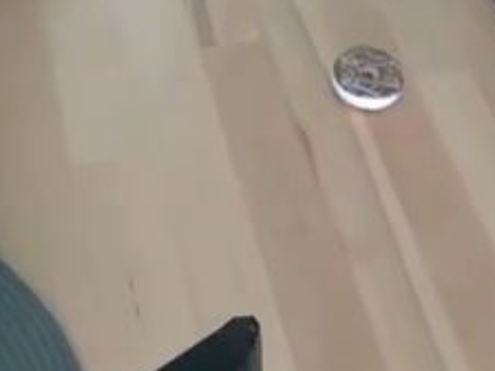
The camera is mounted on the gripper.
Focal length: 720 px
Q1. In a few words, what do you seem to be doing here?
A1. Possibly reaching for a small object

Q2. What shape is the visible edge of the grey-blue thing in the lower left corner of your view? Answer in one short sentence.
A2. Its visible edge is curved, like part of a circle.

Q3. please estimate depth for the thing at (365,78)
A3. approximately 490 millimeters

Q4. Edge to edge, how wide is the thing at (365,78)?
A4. approximately 52 millimeters

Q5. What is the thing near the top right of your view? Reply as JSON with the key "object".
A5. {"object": "small shiny silver disc with a dark patterned top"}

